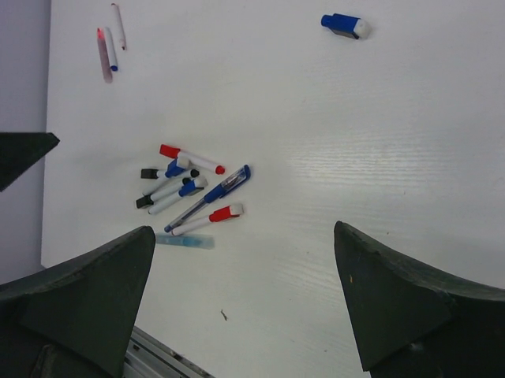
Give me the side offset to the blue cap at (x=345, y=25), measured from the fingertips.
7.4 cm to the right
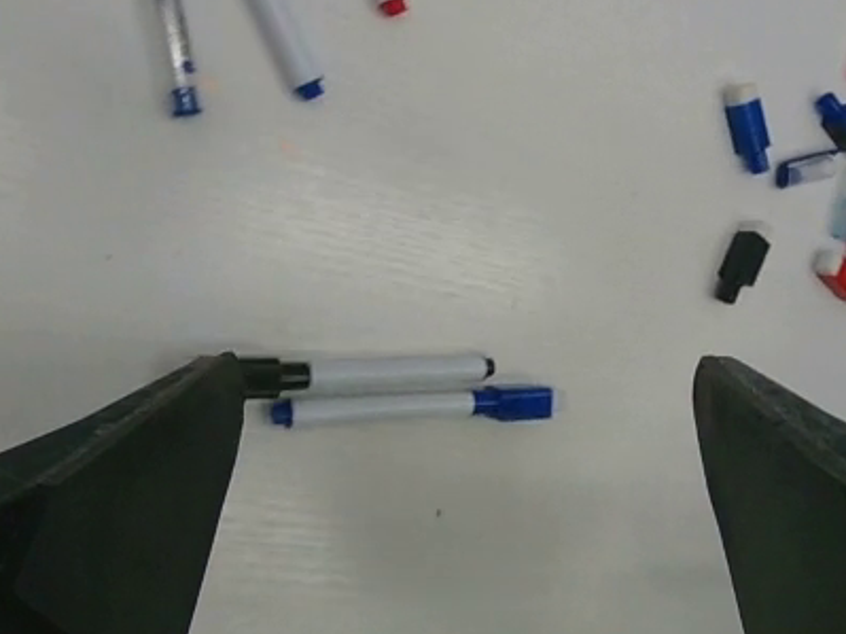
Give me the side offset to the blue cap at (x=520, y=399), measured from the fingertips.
1.4 cm to the right
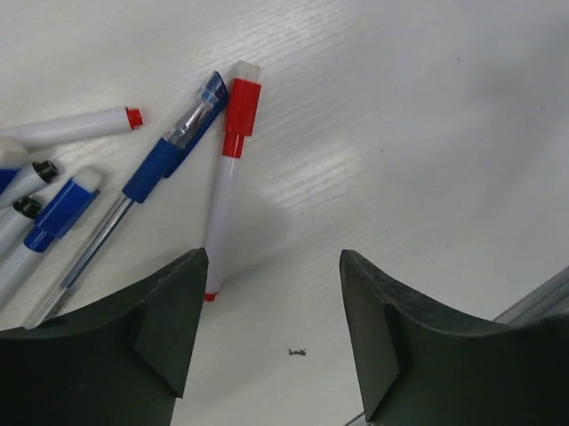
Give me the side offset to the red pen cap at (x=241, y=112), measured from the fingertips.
1.4 cm to the left
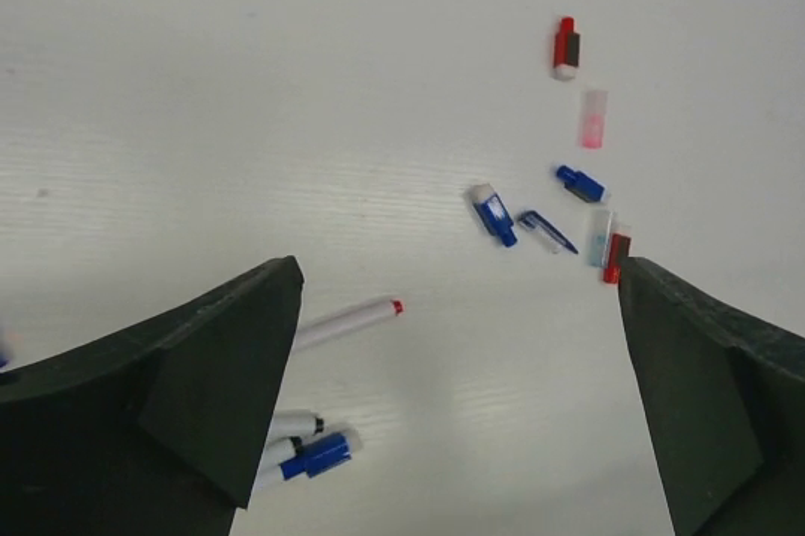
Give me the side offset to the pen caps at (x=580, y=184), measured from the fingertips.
7.0 cm to the right
